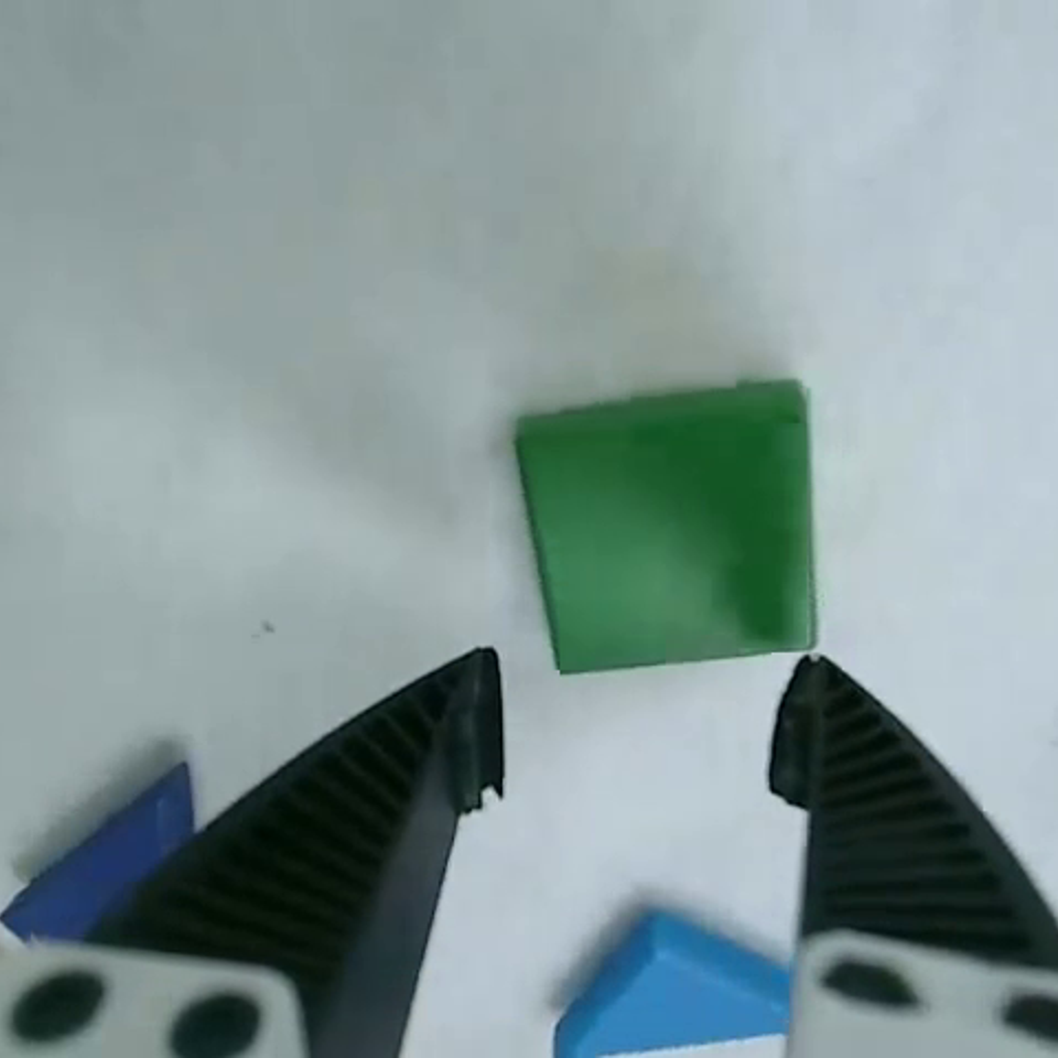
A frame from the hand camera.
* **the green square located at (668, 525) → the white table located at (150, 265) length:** 8 cm
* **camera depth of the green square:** 14 cm
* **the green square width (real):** 4 cm
